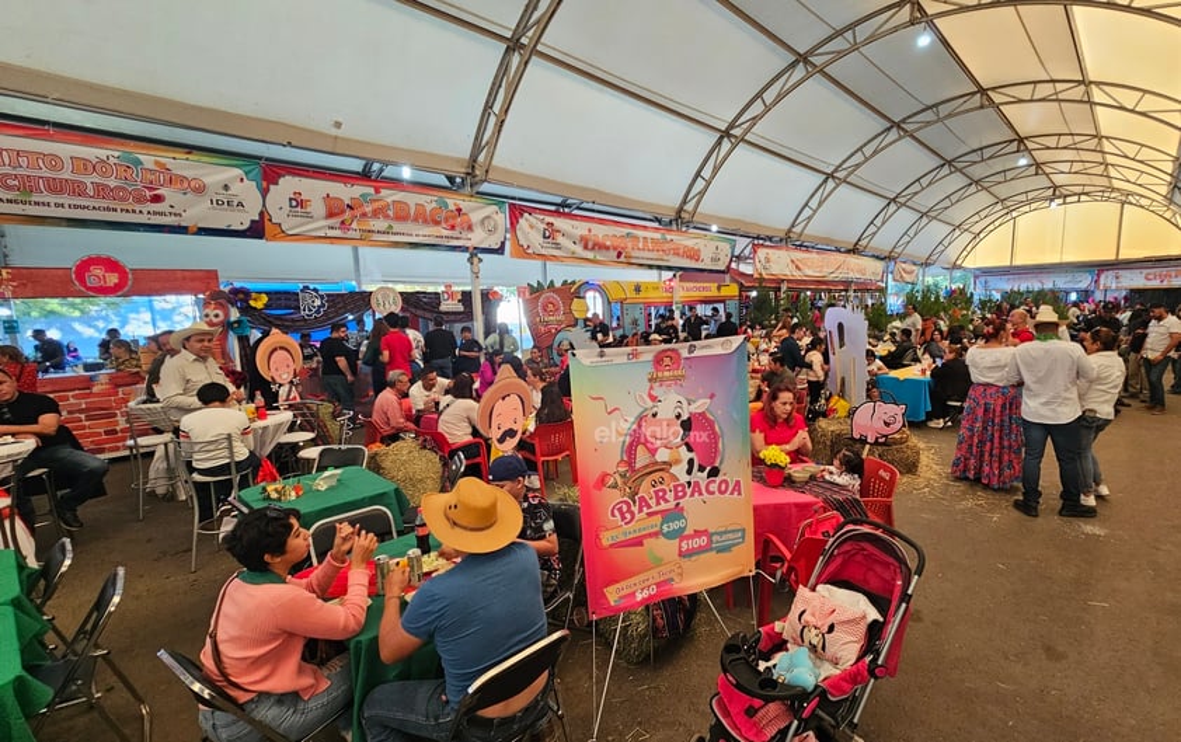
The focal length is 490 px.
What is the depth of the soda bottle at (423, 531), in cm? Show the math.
Edges: (418, 508), (424, 554)
Physical size ≈ 25.4 cm
Size in pixels = √((424 − 418)² + (554 − 508)²) = 46 px
Distance = focal length × physical size / size in pixels = 490 × 25.4 / 46 = 270.6 cm
